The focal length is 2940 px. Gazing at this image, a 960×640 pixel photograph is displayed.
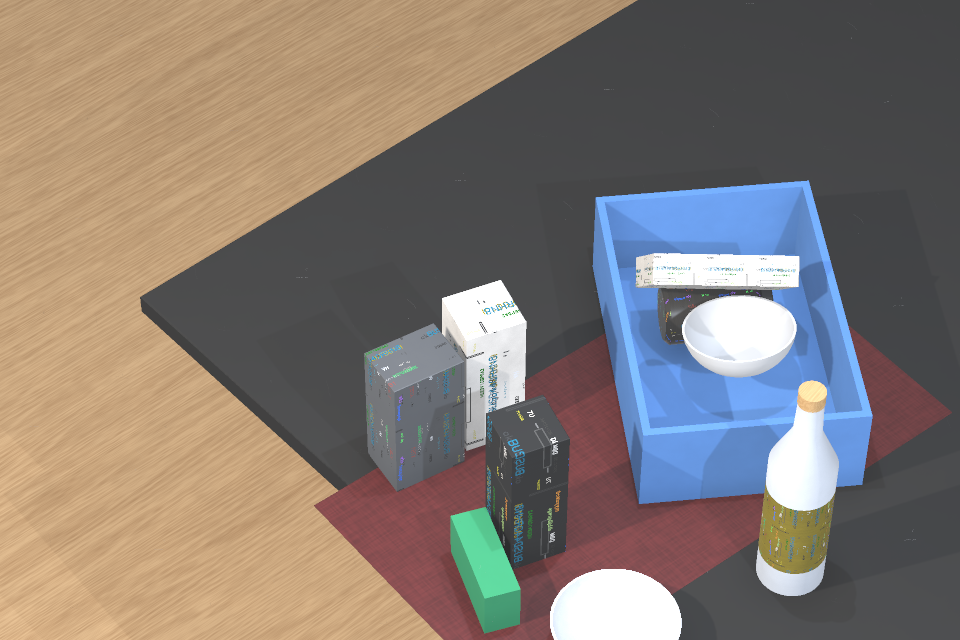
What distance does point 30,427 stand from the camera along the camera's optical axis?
4.310m

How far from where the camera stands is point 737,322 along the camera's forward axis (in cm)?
347.5

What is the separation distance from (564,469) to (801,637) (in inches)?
12.70

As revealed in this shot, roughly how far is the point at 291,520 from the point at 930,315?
1.071 meters

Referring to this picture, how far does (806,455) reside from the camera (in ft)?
10.232

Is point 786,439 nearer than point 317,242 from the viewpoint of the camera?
Yes

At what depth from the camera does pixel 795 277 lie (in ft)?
11.158

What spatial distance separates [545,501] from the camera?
10.597ft

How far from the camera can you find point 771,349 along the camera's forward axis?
3445 millimetres

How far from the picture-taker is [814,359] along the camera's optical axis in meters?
3.509

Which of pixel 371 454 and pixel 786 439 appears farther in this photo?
pixel 371 454

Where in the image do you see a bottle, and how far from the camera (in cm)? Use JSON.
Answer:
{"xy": [798, 500], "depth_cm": 314.9}

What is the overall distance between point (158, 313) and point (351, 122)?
1.246m

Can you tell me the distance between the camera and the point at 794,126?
379.0cm

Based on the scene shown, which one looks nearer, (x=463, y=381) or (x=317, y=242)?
(x=463, y=381)

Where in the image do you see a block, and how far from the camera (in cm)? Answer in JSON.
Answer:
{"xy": [485, 570], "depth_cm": 321.5}

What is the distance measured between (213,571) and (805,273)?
1037 millimetres

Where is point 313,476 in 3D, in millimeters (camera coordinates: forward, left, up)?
(4248, 241, -226)

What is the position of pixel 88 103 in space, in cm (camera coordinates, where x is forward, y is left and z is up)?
(478.6, 63.8, 35.3)
